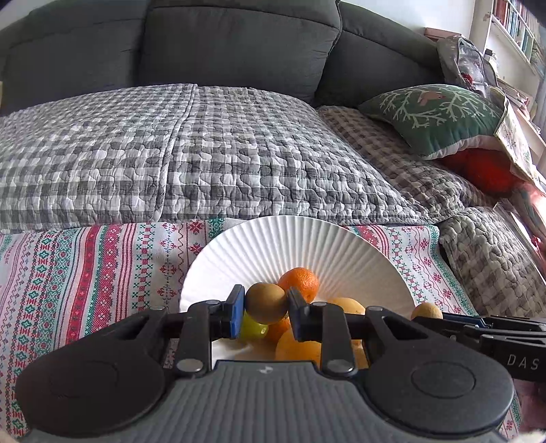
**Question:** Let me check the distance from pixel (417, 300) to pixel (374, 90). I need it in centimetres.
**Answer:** 70.2 cm

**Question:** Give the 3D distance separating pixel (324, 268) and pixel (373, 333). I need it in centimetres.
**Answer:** 17.5 cm

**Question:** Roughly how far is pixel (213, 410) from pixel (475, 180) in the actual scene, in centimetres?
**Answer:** 64.5 cm

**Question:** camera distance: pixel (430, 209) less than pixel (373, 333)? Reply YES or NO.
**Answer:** NO

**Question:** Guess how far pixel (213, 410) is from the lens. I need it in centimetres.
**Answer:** 4.6 cm

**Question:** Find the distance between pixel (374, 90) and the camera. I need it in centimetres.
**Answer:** 67.2 cm

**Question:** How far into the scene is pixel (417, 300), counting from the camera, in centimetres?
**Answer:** 25.9 cm

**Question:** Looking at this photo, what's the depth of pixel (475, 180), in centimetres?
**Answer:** 42.6 cm

